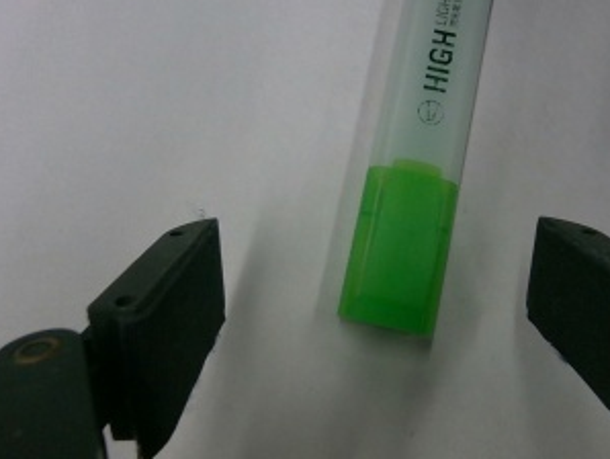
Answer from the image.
- Tell me the width of the translucent green cap at pixel (398, 261) in the real world.
- 23 millimeters
- What depth would a depth sensor at the camera report for the translucent green cap at pixel (398, 261)?
- 108 millimeters
- real length of the translucent green cap at pixel (398, 261)?
- 42 millimeters
